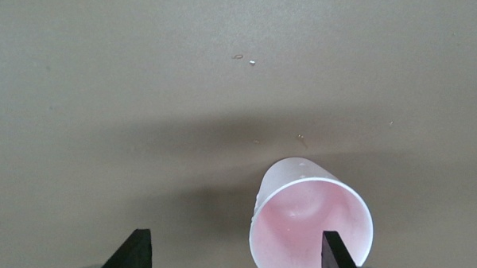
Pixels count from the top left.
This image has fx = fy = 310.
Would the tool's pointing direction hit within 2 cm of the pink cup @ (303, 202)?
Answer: Nope
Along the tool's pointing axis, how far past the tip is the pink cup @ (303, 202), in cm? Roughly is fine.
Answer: Approximately 10 cm
